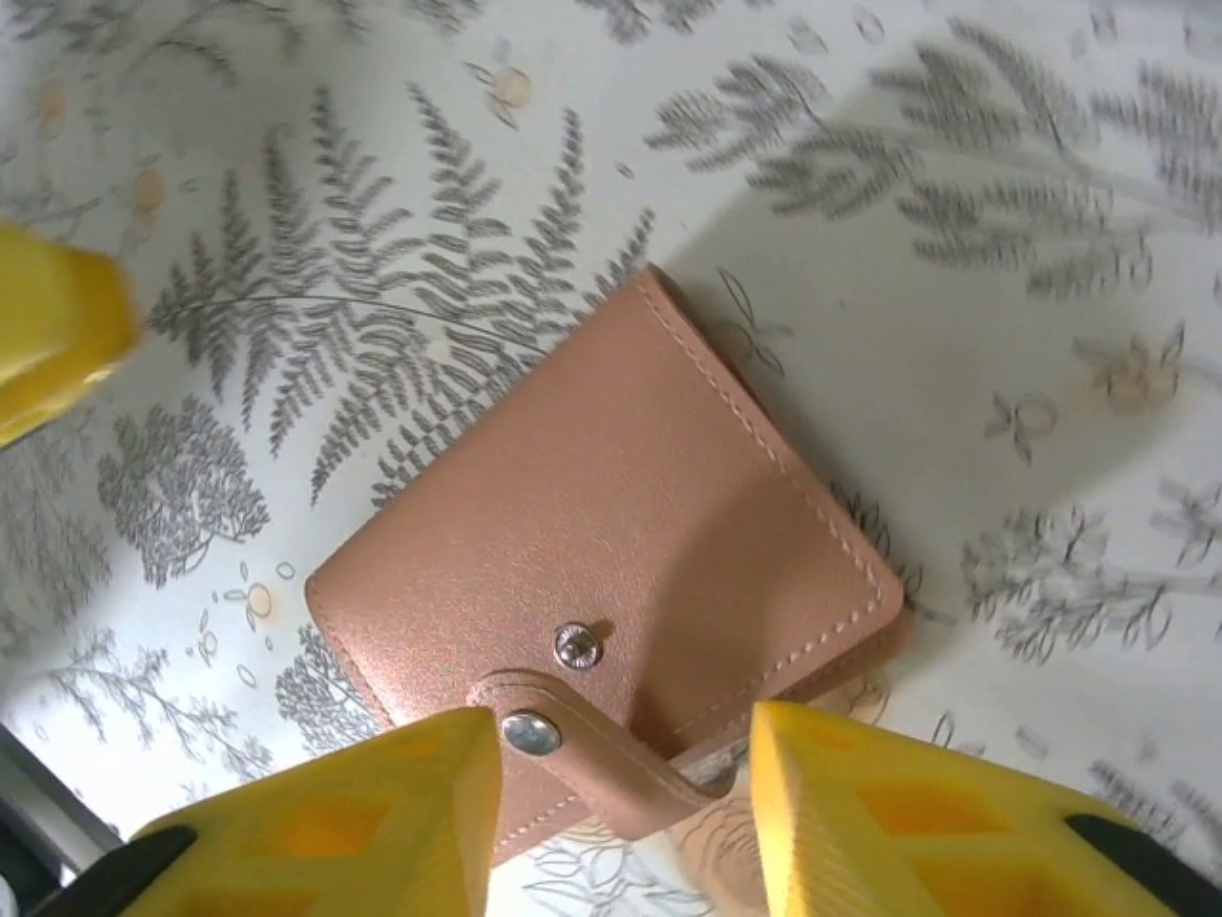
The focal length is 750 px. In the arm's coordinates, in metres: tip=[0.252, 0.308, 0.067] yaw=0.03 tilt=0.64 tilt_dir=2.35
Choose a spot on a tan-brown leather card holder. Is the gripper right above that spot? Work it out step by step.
Tan-brown leather card holder: pixel (625, 501)
Going straight down, the gripper lands at: (713, 676)
Gap right in the picture ≈ -0.014 m
Gap up in the picture ≈ 0.028 m
Picture right, in the arm's axes = (cos(yaw), sin(yaw)) = (cos(0.03), sin(0.03)) = (1.000, 0.030)
Picture up, in the arm's axes = (-sin(yaw), cos(yaw)) = (-0.030, 1.000)
Move = gap right × picture right + gap up × picture up = -0.014 × (1.000, 0.030) + 0.028 × (-0.030, 1.000) = (-0.015, 0.028) m
New position = tip + move = (0.252, 0.308) + (-0.015, 0.028) = (0.237, 0.336) m
Length of the move = √((-0.015)² + 0.028²) = 0.032 m
Lined up (within 0.02 m)? 0.032 ≥ 0.02, so no
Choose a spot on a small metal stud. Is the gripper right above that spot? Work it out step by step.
Small metal stud: pixel (527, 730)
Going straight down, the gripper lands at: (713, 676)
Gap right in the picture ≈ -0.026 m
Gap up in the picture ≈ -0.008 m
Picture right, in the arm's axes = (cos(yaw), sin(yaw)) = (cos(0.03), sin(0.03)) = (1.000, 0.030)
Picture up, in the arm's axes = (-sin(yaw), cos(yaw)) = (-0.030, 1.000)
Move = gap right × picture right + gap up × picture up = -0.026 × (1.000, 0.030) + (-0.008) × (-0.030, 1.000) = (-0.026, -0.009) m
New position = tip + move = (0.252, 0.308) + (-0.026, -0.009) = (0.226, 0.299) m
Length of the move = √((-0.026)² + (-0.009)²) = 0.028 m
Lined up (within 0.02 m)? 0.028 ≥ 0.02, so no
